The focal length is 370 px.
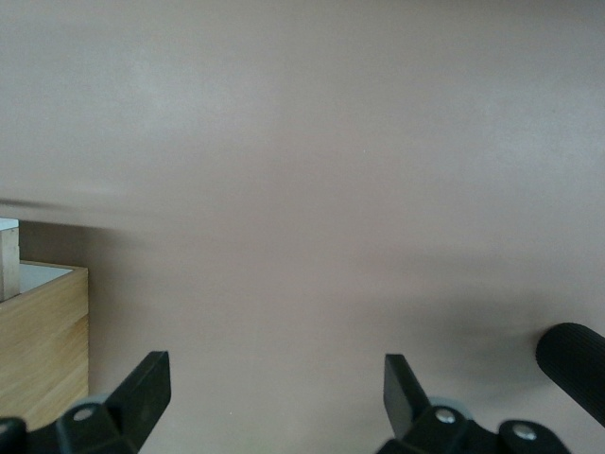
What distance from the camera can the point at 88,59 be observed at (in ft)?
1.64

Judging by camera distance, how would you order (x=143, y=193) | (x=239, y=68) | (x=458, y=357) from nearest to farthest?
(x=239, y=68)
(x=143, y=193)
(x=458, y=357)

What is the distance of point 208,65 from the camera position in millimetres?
496

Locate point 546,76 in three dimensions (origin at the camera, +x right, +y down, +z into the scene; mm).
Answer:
(326, -205, 488)

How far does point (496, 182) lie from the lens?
516 millimetres

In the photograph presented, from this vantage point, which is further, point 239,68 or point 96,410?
point 239,68

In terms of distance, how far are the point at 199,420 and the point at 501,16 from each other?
748 mm

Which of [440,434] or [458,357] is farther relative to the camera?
[458,357]

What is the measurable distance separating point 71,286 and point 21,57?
0.33m

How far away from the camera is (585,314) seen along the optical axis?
0.55m

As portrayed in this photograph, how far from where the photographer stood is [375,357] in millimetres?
571

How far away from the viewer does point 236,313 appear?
0.56 m

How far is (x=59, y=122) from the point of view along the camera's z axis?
517mm

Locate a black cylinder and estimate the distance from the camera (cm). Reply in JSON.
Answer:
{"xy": [572, 364], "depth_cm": 48.6}

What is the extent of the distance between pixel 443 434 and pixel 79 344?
0.61 metres

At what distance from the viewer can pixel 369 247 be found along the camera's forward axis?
53.8 cm

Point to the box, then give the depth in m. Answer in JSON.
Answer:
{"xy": [43, 331], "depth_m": 0.477}

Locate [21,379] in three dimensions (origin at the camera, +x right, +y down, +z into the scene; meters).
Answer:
(-0.350, 0.187, 0.448)

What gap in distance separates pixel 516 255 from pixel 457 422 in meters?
0.51
